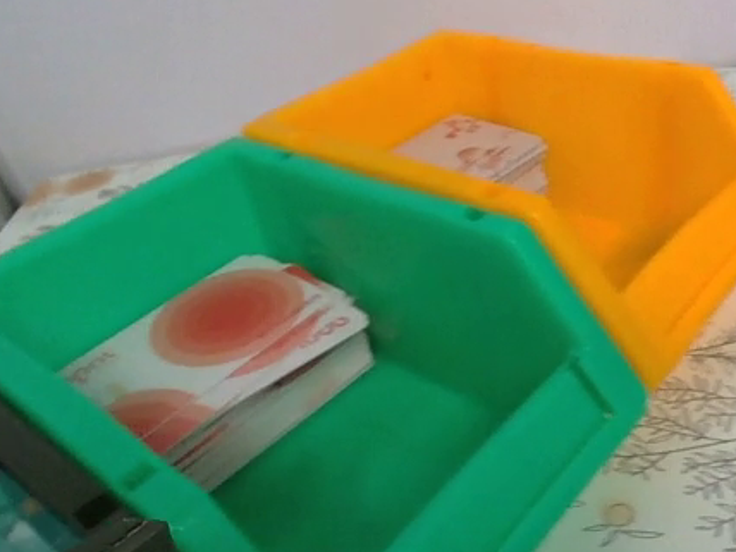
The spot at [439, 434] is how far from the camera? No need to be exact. around 25 cm
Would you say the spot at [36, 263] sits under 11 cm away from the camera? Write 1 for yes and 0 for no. 0
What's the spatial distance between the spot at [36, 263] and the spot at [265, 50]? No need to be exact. around 25 cm
